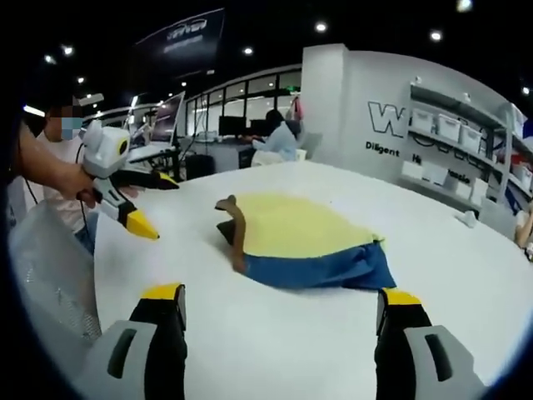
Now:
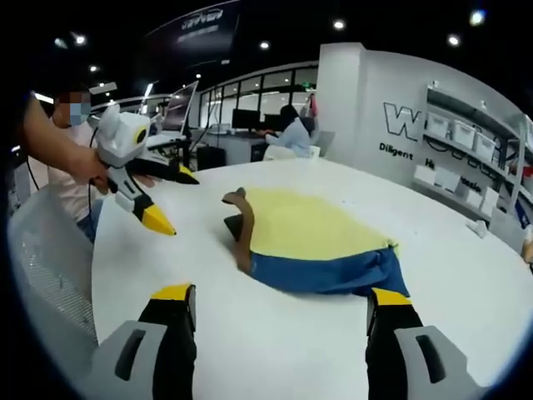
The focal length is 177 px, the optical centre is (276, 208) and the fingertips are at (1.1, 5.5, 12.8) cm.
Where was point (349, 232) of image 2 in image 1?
[336, 230]
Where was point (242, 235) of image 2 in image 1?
[235, 239]
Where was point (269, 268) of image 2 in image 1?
[263, 268]
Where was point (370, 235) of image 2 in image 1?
[356, 231]
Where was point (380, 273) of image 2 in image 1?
[366, 266]
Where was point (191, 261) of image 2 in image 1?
[186, 265]
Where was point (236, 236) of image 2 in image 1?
[230, 240]
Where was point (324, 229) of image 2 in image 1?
[312, 229]
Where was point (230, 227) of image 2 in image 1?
[223, 233]
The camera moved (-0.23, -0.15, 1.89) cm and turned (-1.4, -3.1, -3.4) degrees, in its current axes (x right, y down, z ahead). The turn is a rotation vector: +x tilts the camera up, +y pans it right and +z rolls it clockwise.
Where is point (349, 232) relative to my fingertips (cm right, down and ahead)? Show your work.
In image 1: (336, 230)
Lens distortion: small
Corrected for the turn = (336, 230) rotated by (1.4, 3.1, 3.4) degrees = (345, 230)
Disparity in x = 345 - 349 = -4 px, too small to triangulate
Depth by eye ≈ 31.8 cm
Right of the camera ≈ 14.1 cm
Down from the camera ≈ 4.6 cm
Offset = (right, down, depth) - fingertips = (14.1, 4.6, 31.8) - (1.1, 5.5, 12.8) = (13.0, -0.9, 19.0) cm
Between the fingers? no
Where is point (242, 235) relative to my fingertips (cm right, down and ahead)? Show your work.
In image 1: (235, 239)
Lens distortion: small
Corrected for the turn = (235, 239) rotated by (1.4, 3.1, 3.4) degrees = (244, 232)
Disparity in y = 232 - 235 = -3 px, too small to triangulate
Depth by eye ≈ 25.0 cm
Right of the camera = (x - centre x) · depth / focal length = (242 - 276) · 25.0 / 177 = -4.8 cm
Down from the camera = (y - centre y) · depth / focal length = (235 - 208) · 25.0 / 177 = 3.8 cm
Offset = (right, down, depth) - fingertips = (-4.8, 3.8, 25.0) - (1.1, 5.5, 12.8) = (-5.9, -1.7, 12.2) cm
Between the fingers? no
